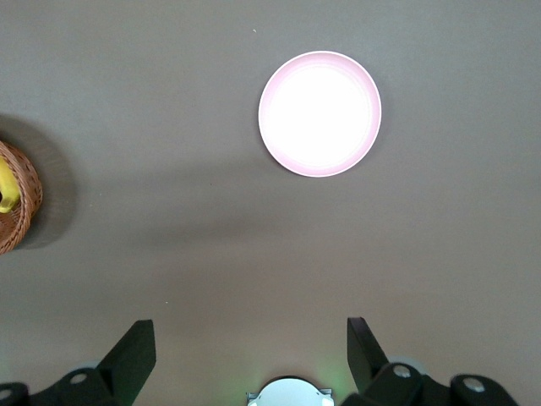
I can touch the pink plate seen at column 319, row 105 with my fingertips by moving 9.1 cm right, 17.7 cm up and 39.0 cm forward.
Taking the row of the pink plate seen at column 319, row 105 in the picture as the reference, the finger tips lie below it.
